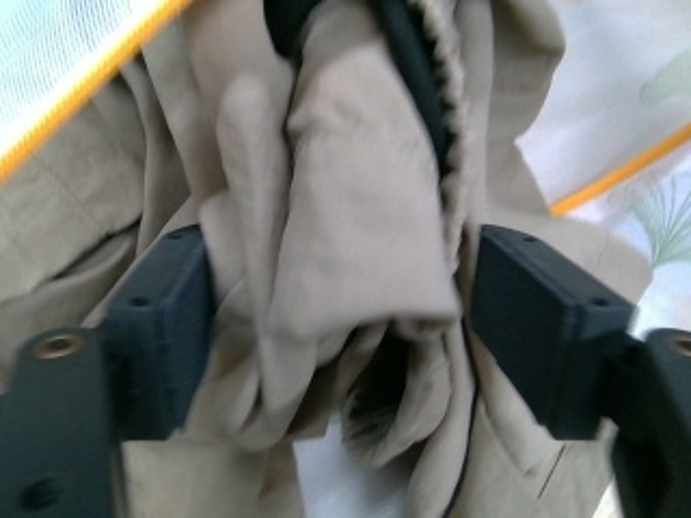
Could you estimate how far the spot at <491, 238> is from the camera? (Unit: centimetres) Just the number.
9.9
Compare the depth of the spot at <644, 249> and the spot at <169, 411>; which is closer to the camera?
spot at <169, 411>
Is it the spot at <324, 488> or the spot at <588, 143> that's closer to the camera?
spot at <324, 488>
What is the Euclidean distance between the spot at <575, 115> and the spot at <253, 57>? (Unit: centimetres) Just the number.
17.6
